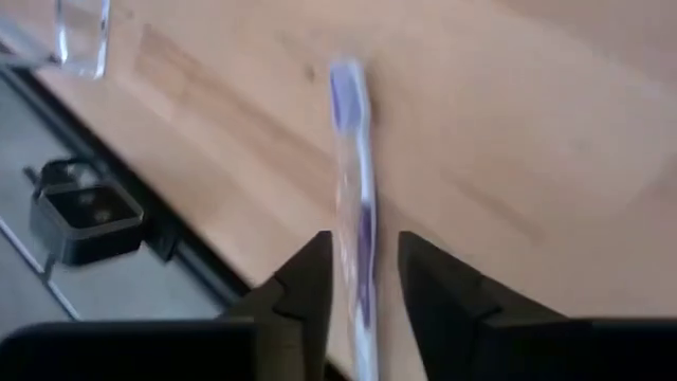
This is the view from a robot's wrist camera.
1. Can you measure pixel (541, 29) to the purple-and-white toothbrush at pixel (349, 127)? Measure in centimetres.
Roughly 8.6 cm in a straight line.
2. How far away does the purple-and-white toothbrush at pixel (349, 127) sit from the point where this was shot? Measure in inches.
Depth: 6.5 in.
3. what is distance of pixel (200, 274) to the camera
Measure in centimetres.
That's 22.0 cm.
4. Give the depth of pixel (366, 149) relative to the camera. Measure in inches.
It's 6.5 in away.
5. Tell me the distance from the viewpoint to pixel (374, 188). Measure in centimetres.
16.6 cm, roughly.
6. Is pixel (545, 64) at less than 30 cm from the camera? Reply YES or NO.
YES
